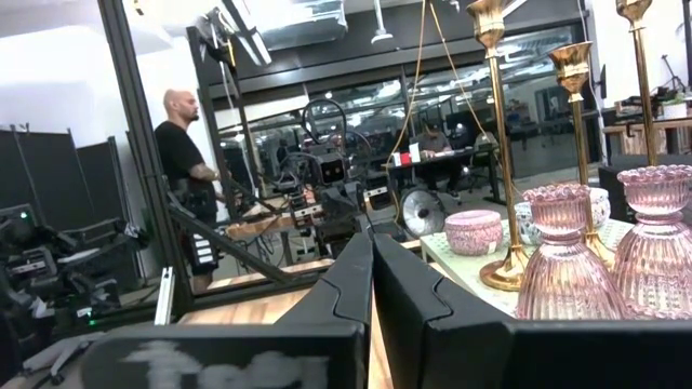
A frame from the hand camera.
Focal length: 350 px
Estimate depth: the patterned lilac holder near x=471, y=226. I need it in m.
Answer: I'd estimate 0.380 m.
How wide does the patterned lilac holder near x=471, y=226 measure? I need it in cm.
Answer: 5.8 cm or so.
